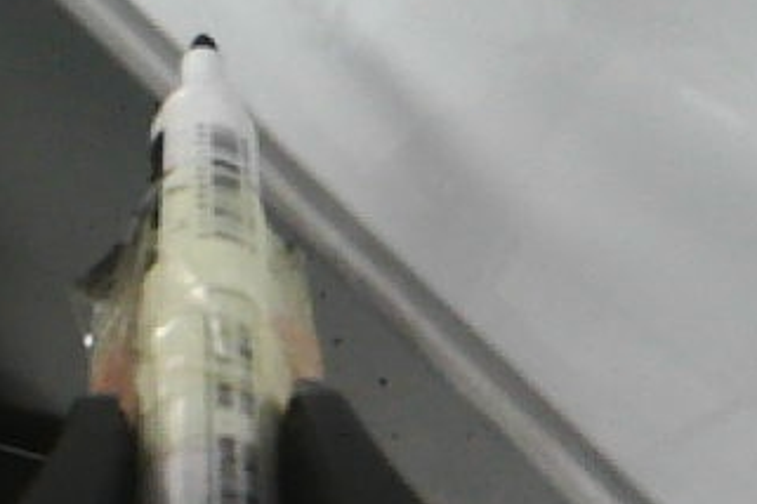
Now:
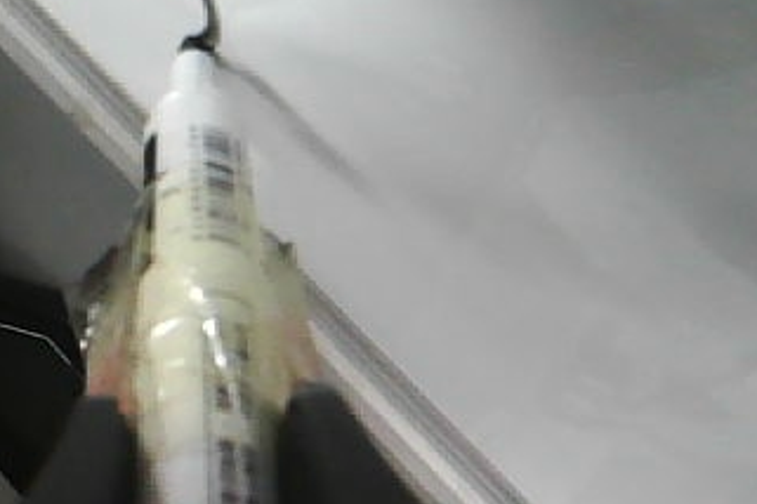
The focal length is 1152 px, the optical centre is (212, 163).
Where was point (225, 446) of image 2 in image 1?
moved
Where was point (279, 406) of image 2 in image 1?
on the gripper
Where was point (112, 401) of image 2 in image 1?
on the gripper
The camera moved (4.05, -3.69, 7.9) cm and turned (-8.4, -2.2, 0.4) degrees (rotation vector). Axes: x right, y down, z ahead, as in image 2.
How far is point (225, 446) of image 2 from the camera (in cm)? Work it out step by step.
Match in image 1: it moved, so can't triangulate
Estimated depth ≈ 10.7 cm
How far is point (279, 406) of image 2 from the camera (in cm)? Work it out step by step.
Match in image 1: it moves with the camera, so can't triangulate
Estimated depth ≈ 11.5 cm
